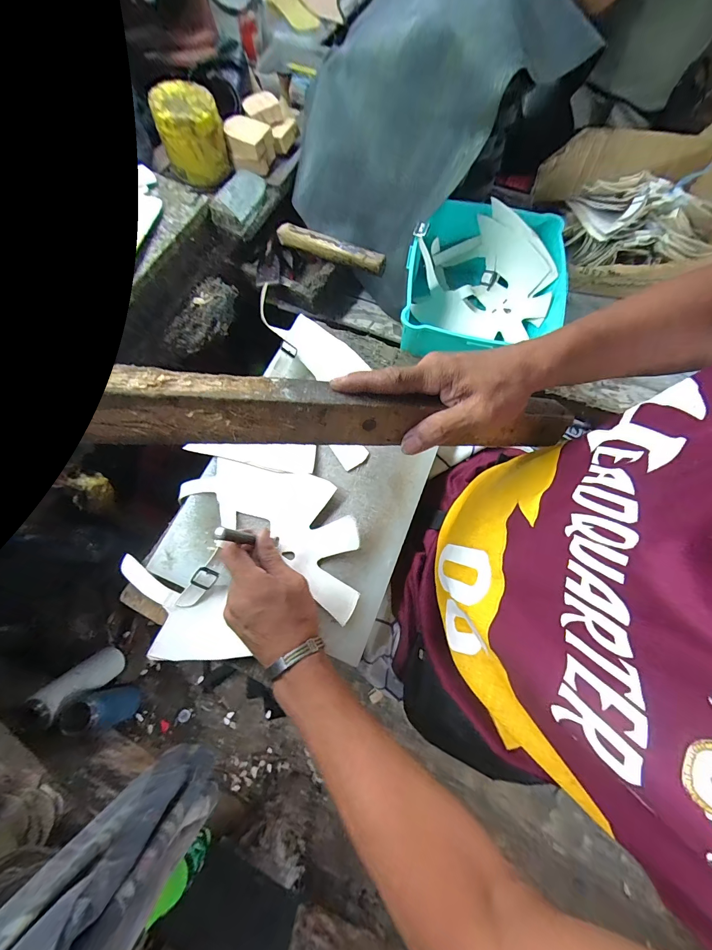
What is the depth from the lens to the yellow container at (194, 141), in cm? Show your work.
Opposite edges: (174, 79), (212, 189)
Actual size parallel to the image plane ≈ 18.1 cm
Apparent size = √((212 - 174)² + (189 - 79)²) = 116 px
Focal length ≈ 360 px
Depth = focal length · actual size / apparent size = 360 · 18.1 / 116 = 56.2 cm
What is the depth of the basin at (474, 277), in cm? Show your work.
Opposite edges: (407, 277), (568, 277)
Actual size parallel to the image plane ≈ 28.6 cm
Apparent size = 568 - 407 = 161 px
Depth = focal length · actual size / apparent size = 360 · 28.6 / 161 = 64.0 cm
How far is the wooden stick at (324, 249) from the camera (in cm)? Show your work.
Opposite edges: (276, 231), (384, 267)
Actual size parallel to the image plane ≈ 19.7 cm
Apparent size = √((384 - 276)² + (267 - 231)²) = 114 px
Depth = focal length · actual size / apparent size = 360 · 19.7 / 114 = 62.2 cm
